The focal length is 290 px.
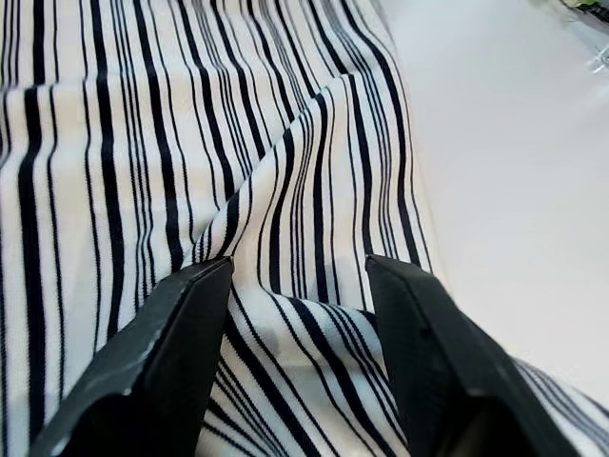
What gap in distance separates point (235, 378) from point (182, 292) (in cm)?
4.2

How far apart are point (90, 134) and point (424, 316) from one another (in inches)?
4.85

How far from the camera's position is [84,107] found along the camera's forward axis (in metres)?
0.107

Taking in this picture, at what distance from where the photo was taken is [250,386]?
9.4cm

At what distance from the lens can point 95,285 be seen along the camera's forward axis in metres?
0.090

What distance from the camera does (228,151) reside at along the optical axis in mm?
120

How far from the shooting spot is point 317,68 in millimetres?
160

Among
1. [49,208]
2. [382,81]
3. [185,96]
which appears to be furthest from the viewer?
[382,81]

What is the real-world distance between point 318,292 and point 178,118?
0.090 m

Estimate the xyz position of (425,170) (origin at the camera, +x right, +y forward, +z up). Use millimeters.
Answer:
(68, 159, 42)

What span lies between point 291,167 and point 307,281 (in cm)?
4.9

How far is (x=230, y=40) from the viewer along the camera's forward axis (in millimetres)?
149

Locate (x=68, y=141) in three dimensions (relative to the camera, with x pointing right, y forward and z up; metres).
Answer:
(-0.081, 0.100, 0.036)

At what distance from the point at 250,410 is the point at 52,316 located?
6.5cm

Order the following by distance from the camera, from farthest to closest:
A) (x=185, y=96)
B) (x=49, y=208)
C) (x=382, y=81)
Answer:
(x=382, y=81) > (x=185, y=96) > (x=49, y=208)

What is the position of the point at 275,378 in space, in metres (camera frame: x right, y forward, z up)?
(-0.009, 0.096, -0.044)

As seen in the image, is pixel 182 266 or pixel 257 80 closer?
pixel 182 266

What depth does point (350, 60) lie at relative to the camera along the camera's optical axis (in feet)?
0.561

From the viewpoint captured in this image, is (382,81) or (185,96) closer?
(185,96)

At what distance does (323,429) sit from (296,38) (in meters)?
0.192

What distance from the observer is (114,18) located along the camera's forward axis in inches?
5.05

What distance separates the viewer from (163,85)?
0.398 feet
